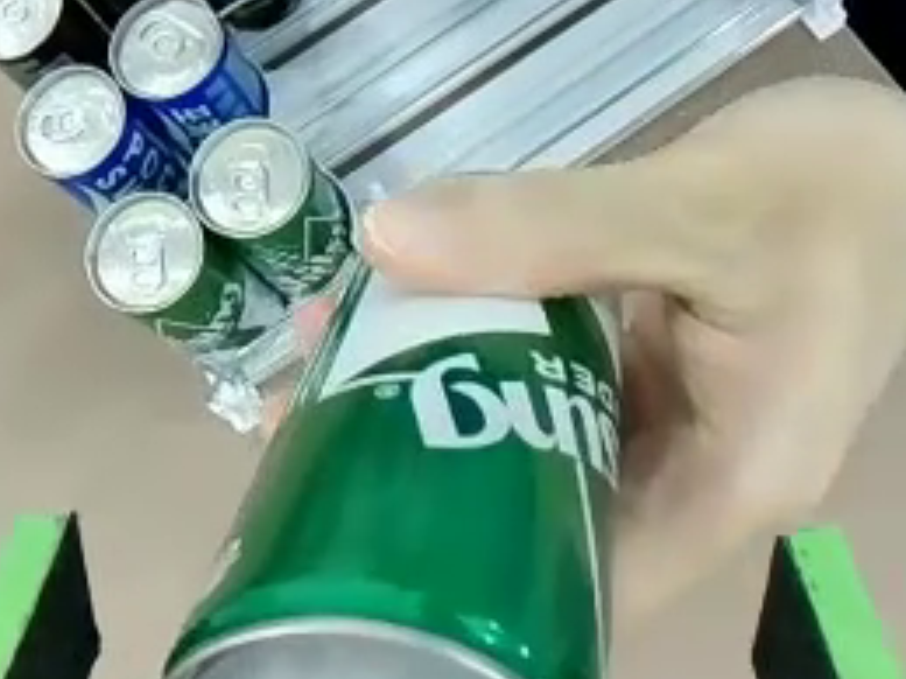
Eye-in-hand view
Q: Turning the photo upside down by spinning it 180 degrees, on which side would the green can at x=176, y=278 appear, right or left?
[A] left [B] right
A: B
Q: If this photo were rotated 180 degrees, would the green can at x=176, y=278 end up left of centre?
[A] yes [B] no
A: B
